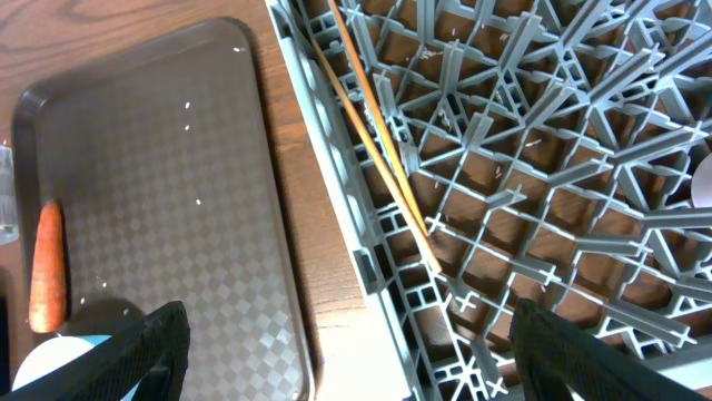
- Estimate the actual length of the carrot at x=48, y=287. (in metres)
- 0.13 m
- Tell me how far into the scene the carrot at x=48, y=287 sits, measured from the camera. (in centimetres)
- 37 cm
